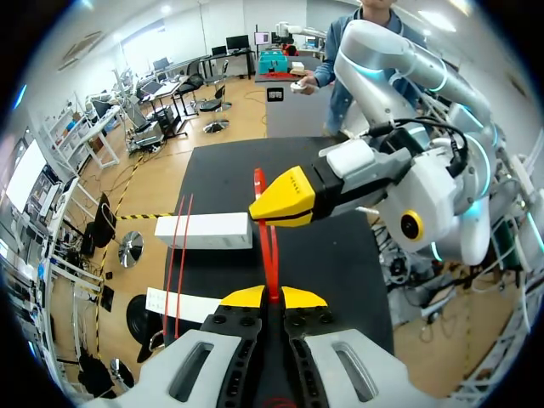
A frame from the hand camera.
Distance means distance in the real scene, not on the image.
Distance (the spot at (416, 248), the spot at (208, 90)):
437.8cm.
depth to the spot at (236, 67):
341.1cm.
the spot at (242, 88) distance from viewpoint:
310.0cm.
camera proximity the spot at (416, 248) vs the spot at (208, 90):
The spot at (416, 248).
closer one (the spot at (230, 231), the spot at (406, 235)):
The spot at (406, 235).
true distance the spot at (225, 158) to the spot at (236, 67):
437.1cm.
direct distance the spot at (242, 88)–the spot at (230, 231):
376.1cm.
